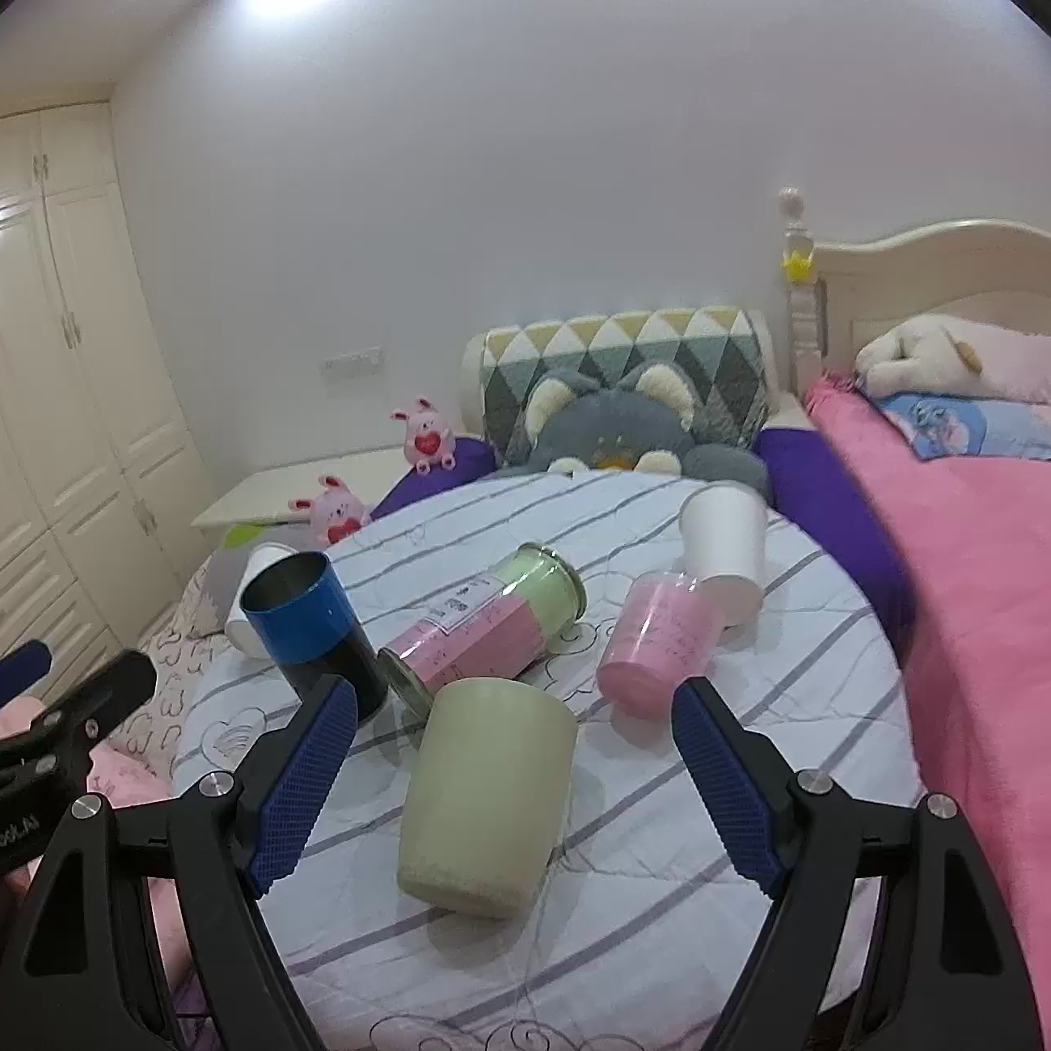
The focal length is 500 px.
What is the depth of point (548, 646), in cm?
35.2
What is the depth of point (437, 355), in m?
1.357
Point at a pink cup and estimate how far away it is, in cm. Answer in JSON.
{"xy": [666, 633], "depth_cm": 26.3}
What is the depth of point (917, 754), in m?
0.457
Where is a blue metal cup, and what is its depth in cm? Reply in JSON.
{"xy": [298, 607], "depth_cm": 27.1}
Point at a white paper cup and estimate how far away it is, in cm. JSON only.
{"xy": [724, 516], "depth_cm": 33.0}
